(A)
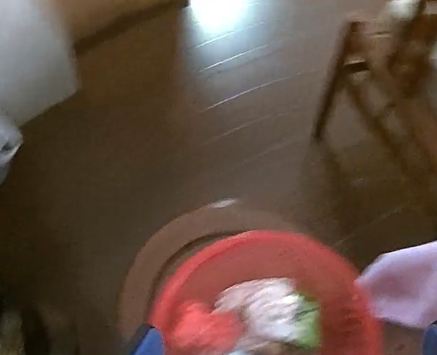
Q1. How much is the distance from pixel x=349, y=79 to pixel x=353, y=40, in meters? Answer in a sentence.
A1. I'd say 0.112m.

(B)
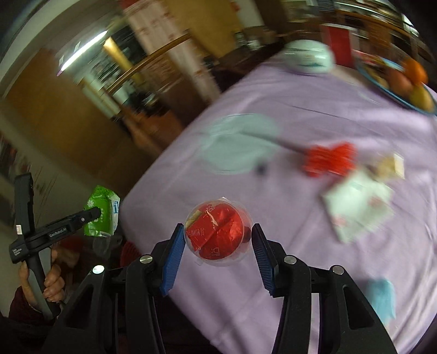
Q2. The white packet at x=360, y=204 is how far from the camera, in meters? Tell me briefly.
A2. About 0.163m.

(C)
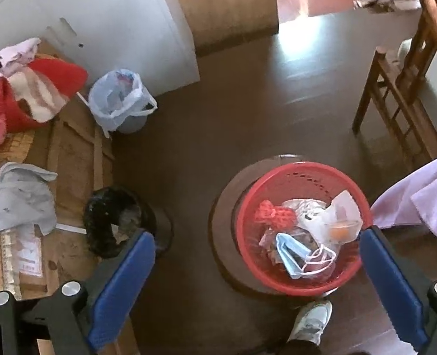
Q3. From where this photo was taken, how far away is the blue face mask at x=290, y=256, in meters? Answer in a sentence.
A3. The camera is 0.408m from the blue face mask at x=290, y=256.

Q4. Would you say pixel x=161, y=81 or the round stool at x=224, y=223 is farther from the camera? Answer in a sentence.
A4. Pixel x=161, y=81 sits farther back.

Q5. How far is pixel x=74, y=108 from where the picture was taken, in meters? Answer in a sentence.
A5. It's 0.964m away.

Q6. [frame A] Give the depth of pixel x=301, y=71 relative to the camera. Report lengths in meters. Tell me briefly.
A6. Maybe 1.122m.

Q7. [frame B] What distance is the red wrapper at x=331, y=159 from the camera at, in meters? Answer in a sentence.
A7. The depth is 0.183m.

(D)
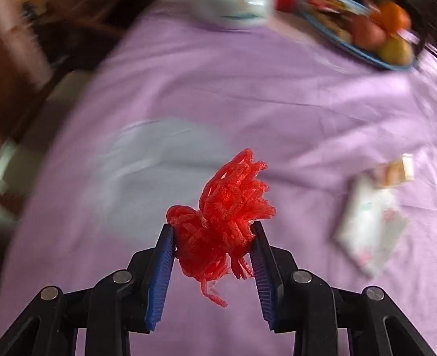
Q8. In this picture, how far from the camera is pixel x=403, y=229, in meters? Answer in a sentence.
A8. I'd estimate 0.233m.

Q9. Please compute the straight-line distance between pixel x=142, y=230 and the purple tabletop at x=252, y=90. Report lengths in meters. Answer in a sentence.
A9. It comes to 0.221m.

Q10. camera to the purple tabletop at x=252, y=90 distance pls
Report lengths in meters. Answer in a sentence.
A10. The depth is 0.312m.

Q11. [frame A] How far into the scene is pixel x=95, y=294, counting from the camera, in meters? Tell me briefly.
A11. Depth: 0.899m.

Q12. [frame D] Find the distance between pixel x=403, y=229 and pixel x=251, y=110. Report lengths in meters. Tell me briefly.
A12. Just about 0.241m.

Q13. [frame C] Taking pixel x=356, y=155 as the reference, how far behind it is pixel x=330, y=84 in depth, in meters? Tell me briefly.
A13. Roughly 0.163m.

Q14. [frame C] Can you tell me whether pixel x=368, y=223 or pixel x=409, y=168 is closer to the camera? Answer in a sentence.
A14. It's pixel x=368, y=223.

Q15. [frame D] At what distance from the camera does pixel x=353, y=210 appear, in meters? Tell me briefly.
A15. Estimated at 0.238m.

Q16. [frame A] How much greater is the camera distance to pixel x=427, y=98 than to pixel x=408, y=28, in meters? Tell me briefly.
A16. 0.081m farther.

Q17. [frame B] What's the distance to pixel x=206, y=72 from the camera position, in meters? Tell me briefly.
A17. Around 1.512m.

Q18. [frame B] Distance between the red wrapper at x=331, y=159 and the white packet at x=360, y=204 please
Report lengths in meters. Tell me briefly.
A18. approx 0.075m

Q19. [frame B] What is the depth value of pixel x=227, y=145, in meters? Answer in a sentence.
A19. Pixel x=227, y=145 sits about 0.313m away.

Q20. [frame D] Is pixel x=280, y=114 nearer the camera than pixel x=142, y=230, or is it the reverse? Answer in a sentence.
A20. Pixel x=142, y=230 is closest.

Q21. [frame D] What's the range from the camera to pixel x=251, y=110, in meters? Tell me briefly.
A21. Approximately 0.296m.

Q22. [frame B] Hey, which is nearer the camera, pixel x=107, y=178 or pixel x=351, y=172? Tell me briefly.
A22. Closer: pixel x=351, y=172

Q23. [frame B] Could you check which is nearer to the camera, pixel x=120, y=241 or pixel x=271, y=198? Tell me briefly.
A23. Should be pixel x=271, y=198.

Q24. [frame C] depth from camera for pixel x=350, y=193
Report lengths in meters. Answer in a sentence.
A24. It's about 0.407m away.

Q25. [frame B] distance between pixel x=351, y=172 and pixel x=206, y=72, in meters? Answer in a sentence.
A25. It comes to 1.823m.

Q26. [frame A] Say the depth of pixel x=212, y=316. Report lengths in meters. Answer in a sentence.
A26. That's 0.351m.

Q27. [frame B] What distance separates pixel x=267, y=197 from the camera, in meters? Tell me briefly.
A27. Roughly 0.231m.

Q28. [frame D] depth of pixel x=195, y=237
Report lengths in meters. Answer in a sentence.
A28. I'd say 0.118m.

